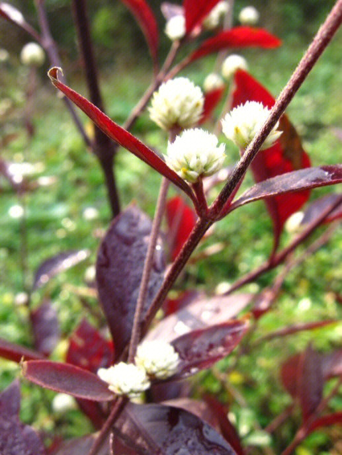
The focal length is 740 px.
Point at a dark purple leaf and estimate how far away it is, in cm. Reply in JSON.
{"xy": [126, 272], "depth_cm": 20.8}
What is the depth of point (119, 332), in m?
0.202
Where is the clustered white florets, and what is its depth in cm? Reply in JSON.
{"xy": [195, 155], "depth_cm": 15.1}
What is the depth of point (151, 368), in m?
0.175
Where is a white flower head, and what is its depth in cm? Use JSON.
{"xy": [248, 125], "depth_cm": 15.8}
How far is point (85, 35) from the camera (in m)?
0.268
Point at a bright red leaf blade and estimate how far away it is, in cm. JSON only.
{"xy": [120, 133], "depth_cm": 14.8}
